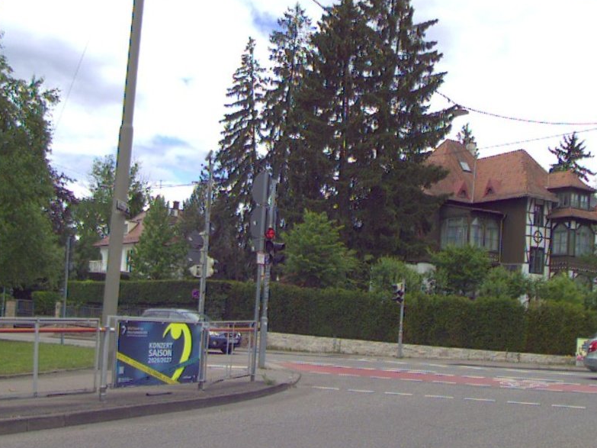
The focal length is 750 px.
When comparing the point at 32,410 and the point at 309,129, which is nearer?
the point at 32,410

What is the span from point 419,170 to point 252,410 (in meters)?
40.3

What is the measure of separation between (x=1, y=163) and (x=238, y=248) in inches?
1626

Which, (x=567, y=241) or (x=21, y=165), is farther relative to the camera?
(x=567, y=241)

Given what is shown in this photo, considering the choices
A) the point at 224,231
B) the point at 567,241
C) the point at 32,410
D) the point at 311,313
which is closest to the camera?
the point at 32,410

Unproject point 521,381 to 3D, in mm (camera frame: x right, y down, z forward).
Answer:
(4563, 3133, 15826)

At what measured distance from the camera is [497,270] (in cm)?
4743

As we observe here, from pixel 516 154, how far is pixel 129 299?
118ft

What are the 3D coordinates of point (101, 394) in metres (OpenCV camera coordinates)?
(-2.67, 2.19, 9.78)

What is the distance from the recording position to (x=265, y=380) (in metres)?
13.1

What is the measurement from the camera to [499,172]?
207 ft

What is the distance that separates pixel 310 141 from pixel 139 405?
126 feet

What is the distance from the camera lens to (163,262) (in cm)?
6256

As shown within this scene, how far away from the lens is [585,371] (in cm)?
1941

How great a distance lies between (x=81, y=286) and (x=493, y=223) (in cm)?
3329

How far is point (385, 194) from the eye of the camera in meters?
48.1

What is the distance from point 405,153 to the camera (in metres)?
53.2

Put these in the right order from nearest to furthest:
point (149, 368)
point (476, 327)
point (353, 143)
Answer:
1. point (149, 368)
2. point (476, 327)
3. point (353, 143)

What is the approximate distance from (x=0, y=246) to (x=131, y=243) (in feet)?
141

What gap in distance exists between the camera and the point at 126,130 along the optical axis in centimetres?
1462

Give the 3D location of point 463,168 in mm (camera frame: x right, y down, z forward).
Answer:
(13968, -4466, 66672)

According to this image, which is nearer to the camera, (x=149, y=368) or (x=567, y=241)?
(x=149, y=368)

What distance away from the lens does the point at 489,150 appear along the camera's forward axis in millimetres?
67150
